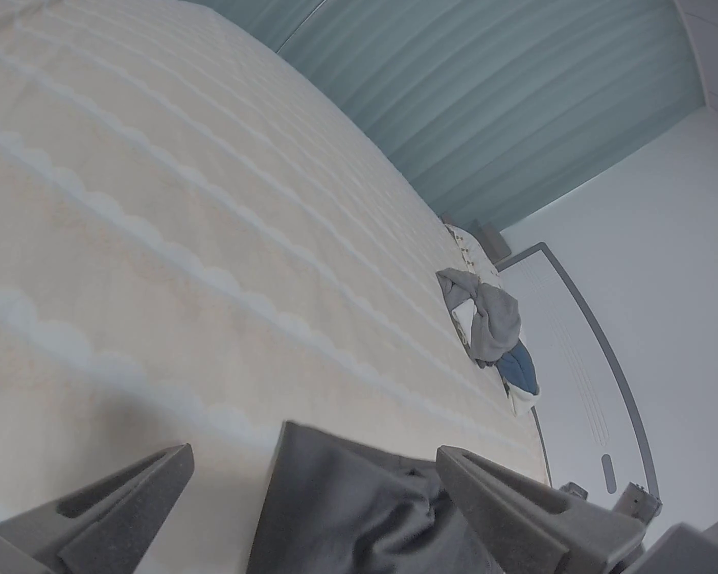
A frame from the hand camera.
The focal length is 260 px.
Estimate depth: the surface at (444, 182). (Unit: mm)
Around 1580 millimetres.
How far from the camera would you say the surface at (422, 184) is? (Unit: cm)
158.7 centimetres or so.
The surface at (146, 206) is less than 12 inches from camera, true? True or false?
true
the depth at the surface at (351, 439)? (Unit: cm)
Roughly 16.6 centimetres.
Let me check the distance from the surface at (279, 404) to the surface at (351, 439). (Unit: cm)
It comes to 6.4 centimetres.
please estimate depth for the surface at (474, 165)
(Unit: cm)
It's roughly 149.5 centimetres from the lens.
